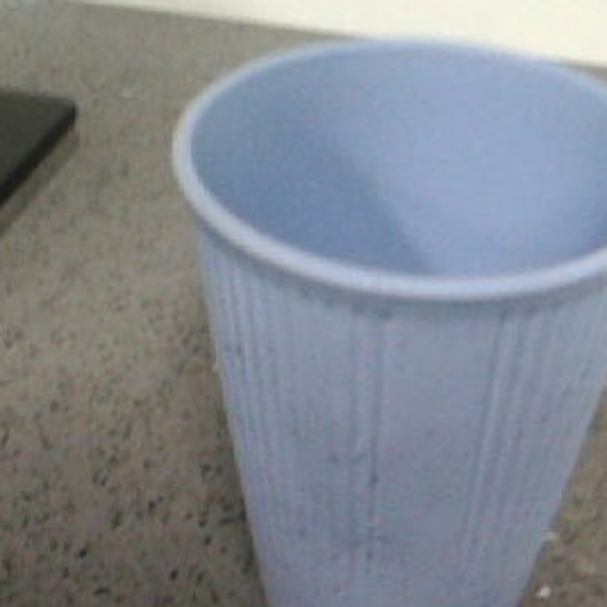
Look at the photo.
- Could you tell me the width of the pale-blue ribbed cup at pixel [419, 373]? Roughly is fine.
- The breadth of the pale-blue ribbed cup at pixel [419, 373] is about 0.07m.
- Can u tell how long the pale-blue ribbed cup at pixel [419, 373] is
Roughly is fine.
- Measured end to end, the pale-blue ribbed cup at pixel [419, 373] is approximately 0.11m.
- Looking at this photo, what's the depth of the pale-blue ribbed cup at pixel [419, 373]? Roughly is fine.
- The distance from the camera to the pale-blue ribbed cup at pixel [419, 373] is 0.16m.
